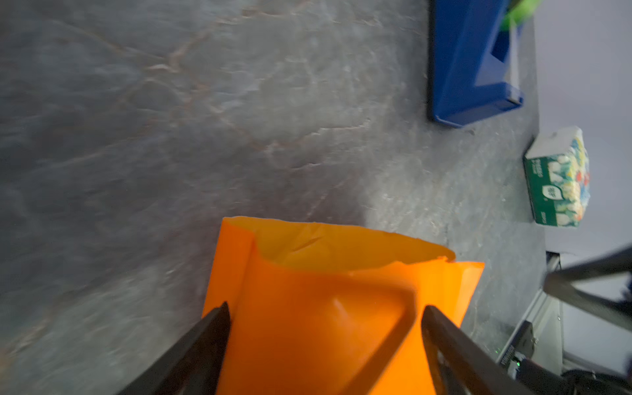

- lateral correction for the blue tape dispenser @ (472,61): Right.
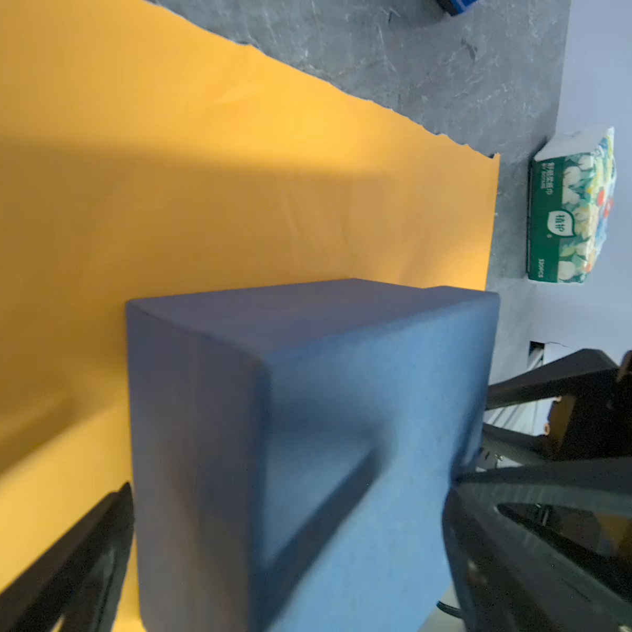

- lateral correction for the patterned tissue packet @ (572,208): Right.
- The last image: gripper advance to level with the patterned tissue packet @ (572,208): 0.316 meters.
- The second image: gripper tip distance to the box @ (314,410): 0.035 meters.
